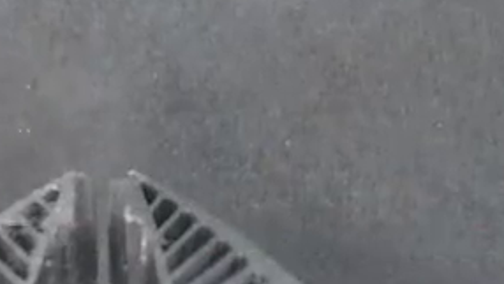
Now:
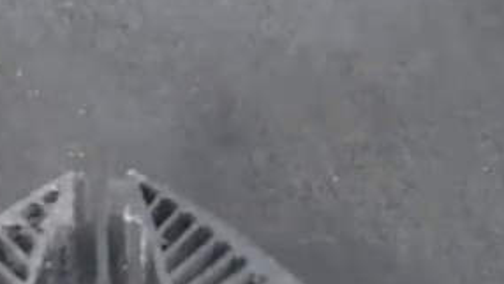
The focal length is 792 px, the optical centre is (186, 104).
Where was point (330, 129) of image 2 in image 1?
[281, 92]
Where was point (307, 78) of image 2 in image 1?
[257, 40]
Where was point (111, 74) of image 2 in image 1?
[57, 46]
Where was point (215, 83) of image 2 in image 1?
[164, 50]
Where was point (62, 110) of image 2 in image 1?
[9, 84]
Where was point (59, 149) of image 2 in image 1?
[7, 124]
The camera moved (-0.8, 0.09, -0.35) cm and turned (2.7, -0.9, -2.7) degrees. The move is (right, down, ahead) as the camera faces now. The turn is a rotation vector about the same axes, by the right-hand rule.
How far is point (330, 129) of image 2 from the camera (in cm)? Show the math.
In image 1: (281, 92)
Lens distortion: small
Corrected for the turn = (281, 92) rotated by (-2.7, 0.9, 2.7) degrees = (293, 134)
Disparity in x = 293 - 330 = -37 px
Pixels from centre = 293 - 186 = 107 px
Depth = (focal length × move right - pixels from centre × move ahead) / disparity = (792 × (-0.8) - 107 × (-0.35)) / (-37) = (-633.6 - (-37.45)) / (-37) = -596.15 / (-37) = 16.1 cm
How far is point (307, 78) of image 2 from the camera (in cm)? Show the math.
In image 1: (257, 40)
Lens distortion: small
Corrected for the turn = (257, 40) rotated by (-2.7, 0.9, 2.7) degrees = (271, 81)
Disparity in x = 271 - 307 = -36 px
Pixels from centre = 271 - 186 = 85 px
Depth = (focal length × move right - pixels from centre × move ahead) / disparity = (792 × (-0.8) - 85 × (-0.35)) / (-36) = (-633.6 - (-29.75)) / (-36) = -603.85 / (-36) = 16.8 cm
